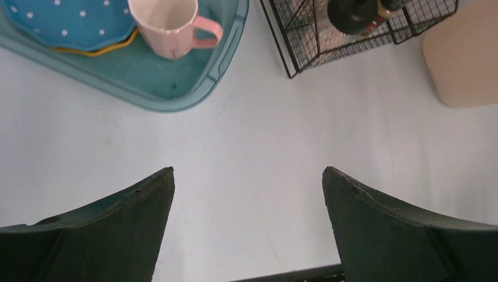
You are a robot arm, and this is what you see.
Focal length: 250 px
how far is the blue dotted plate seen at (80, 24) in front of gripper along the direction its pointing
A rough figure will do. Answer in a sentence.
Looking down the gripper's axis, the fingertips are behind the blue dotted plate seen at (80, 24) by 11 inches.
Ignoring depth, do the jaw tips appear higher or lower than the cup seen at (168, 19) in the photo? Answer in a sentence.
In the photo, the jaw tips appear lower than the cup seen at (168, 19).
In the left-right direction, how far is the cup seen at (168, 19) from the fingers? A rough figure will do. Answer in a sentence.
Measured sideways from the fingers, the position of the cup seen at (168, 19) is 4 inches left.
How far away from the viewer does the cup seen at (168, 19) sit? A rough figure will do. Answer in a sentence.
The cup seen at (168, 19) is at a depth of 14 inches.
